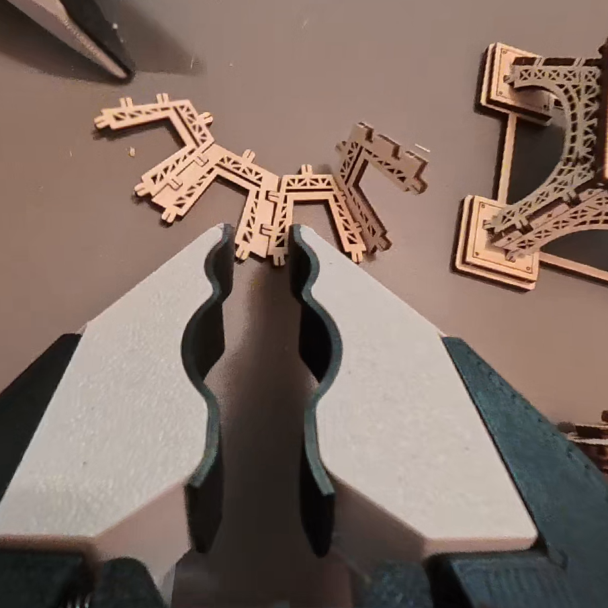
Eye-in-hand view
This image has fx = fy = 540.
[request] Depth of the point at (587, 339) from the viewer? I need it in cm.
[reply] 17 cm
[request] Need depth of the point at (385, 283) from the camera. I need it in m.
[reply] 0.16 m
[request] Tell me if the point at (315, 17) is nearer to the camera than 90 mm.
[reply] no
